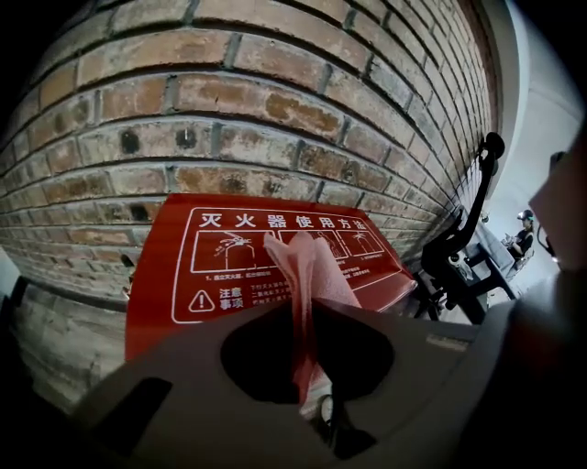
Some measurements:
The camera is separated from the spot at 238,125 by 14 centimetres.
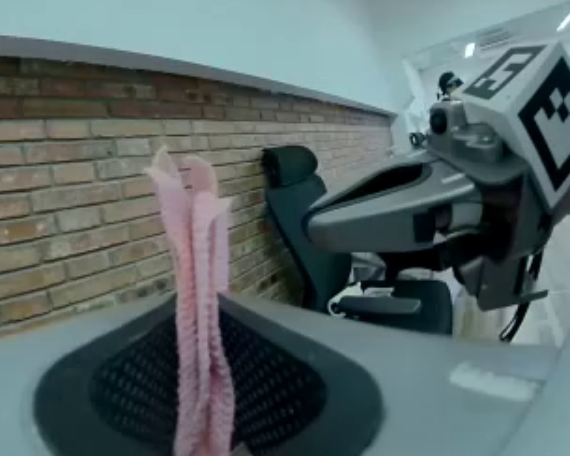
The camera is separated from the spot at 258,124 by 120 centimetres.
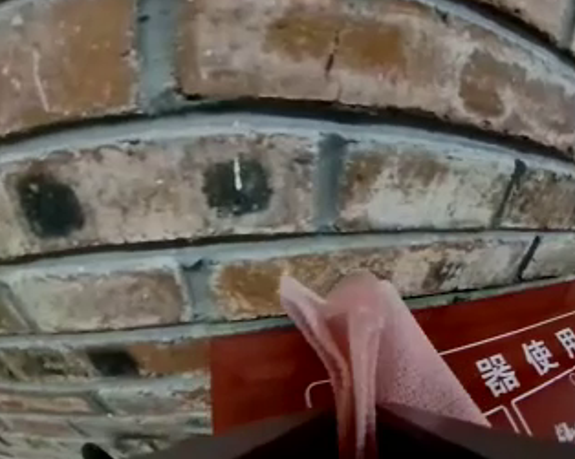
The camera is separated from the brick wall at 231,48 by 9 centimetres.
